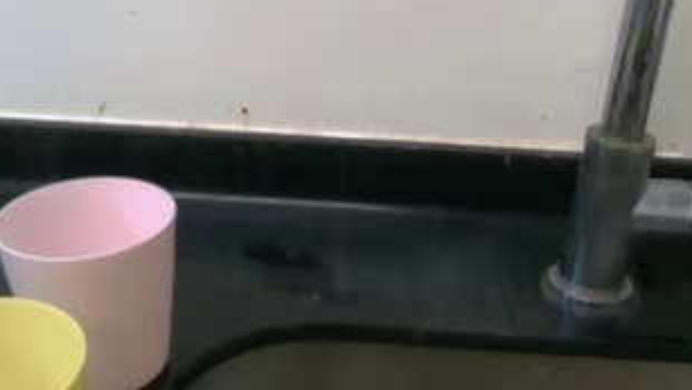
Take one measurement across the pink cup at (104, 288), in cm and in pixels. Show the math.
Actual span ≈ 6.7 cm
Opposite edges: (12, 288), (172, 288)
Span in the image = 172 - 12 = 160 px
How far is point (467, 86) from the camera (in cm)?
49.0
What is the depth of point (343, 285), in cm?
42.9
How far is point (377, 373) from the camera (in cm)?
40.3
